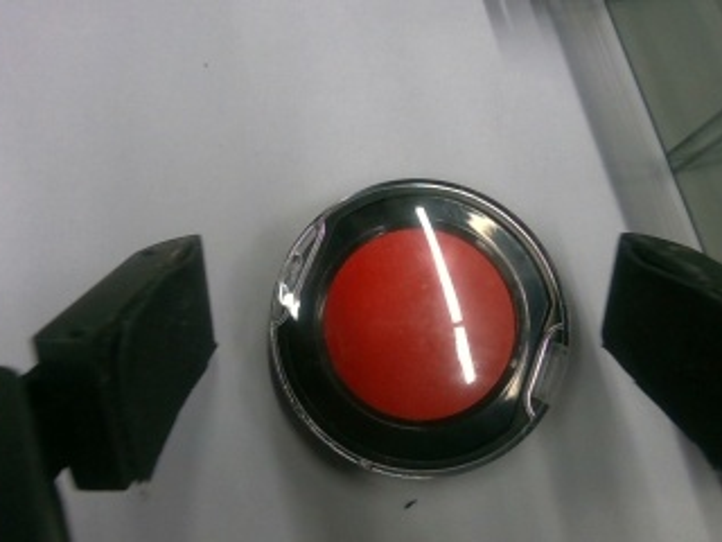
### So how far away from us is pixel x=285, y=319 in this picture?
10 centimetres

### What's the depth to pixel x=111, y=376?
6 centimetres

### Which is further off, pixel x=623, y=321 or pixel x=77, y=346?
pixel x=623, y=321

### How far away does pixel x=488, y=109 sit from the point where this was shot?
12 centimetres

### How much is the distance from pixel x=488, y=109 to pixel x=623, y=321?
6 centimetres

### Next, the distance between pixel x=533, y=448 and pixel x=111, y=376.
8 centimetres

